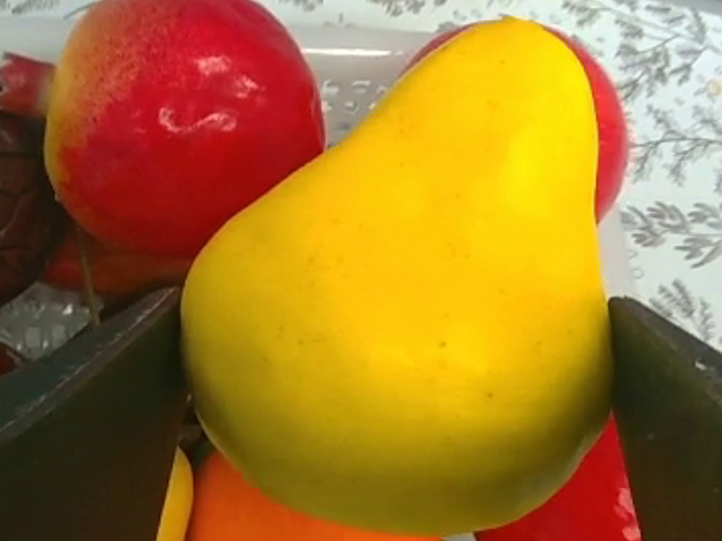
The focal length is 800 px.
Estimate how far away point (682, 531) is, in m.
0.11
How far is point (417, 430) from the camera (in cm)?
11.1
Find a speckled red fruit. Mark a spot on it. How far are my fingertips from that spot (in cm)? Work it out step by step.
Where the fingertips would meet: pixel (397, 315), depth ≈ 14.9 cm
Speckled red fruit: pixel (184, 104), depth ≈ 19.1 cm
Ahead = object depth - fingertip depth = 19.1 - 14.9 = 4.2 cm
Right of the fingertips ≈ -5.2 cm
Down from the fingertips ≈ -4.5 cm
Straight-line distance = √(ahead² + right² + down²) = √(4.2² + (-5.2)² + (-4.5)²) = 8.1 cm
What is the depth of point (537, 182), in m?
0.12
